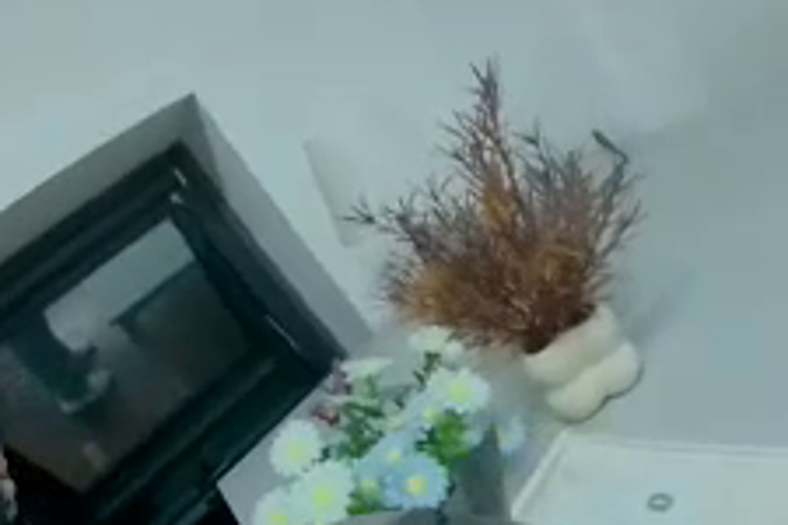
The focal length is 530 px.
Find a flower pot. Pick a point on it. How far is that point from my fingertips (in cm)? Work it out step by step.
Where the fingertips would meet: pixel (400, 503), depth ≈ 10.7 cm
Flower pot: pixel (586, 365), depth ≈ 41.9 cm
Forward = object depth - fingertip depth = 41.9 - 10.7 = 31.2 cm
Right of the fingertips ≈ 13.3 cm
Down from the fingertips ≈ 3.8 cm
Total distance = sqrt(forward^2 + right^2 + down^2) = sqrt(31.2^2 + 13.3^2 + 3.8^2) = 34.1 cm
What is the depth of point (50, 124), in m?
0.819
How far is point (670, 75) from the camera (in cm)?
111.3
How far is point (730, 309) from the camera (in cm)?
43.8
